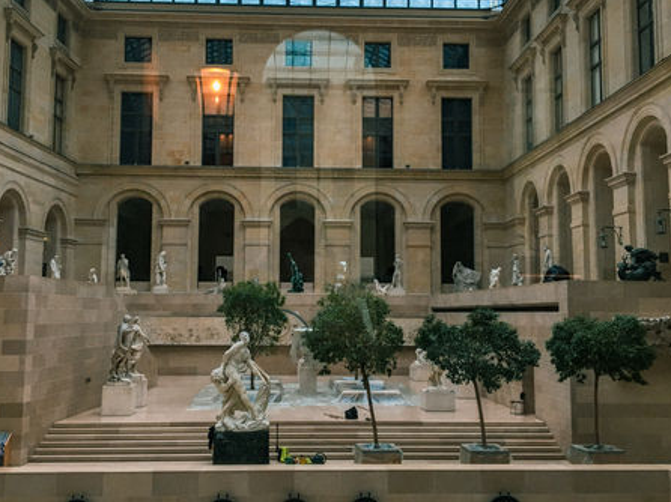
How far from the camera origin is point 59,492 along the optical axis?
11554 mm

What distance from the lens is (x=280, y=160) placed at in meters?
41.0

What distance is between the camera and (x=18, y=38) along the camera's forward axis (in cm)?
3318

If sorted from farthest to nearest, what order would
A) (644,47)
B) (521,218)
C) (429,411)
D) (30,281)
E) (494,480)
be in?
(521,218), (644,47), (429,411), (30,281), (494,480)

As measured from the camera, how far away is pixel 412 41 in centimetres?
4175

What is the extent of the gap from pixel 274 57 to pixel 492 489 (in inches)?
1204

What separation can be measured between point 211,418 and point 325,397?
18.2 ft

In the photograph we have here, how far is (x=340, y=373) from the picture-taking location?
100ft

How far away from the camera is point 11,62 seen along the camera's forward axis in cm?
3315

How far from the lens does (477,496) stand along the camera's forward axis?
12.0m

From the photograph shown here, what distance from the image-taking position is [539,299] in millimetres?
20610

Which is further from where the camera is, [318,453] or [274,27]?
[274,27]

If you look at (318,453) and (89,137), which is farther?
(89,137)

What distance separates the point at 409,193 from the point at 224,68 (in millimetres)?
12623

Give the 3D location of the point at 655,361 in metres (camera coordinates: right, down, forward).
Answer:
(7.59, 2.62, 18.09)

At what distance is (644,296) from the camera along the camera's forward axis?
18599mm

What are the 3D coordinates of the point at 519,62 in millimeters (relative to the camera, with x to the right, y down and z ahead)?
(9450, -9694, 38370)

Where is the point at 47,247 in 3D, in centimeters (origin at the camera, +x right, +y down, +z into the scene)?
(-1468, -20, 3789)

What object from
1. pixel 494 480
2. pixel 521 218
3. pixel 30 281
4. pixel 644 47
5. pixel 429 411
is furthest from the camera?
pixel 521 218

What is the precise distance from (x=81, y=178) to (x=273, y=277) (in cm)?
1167

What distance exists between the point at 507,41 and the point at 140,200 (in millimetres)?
22040

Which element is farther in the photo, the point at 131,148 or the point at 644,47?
the point at 131,148

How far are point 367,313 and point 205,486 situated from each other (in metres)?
6.44
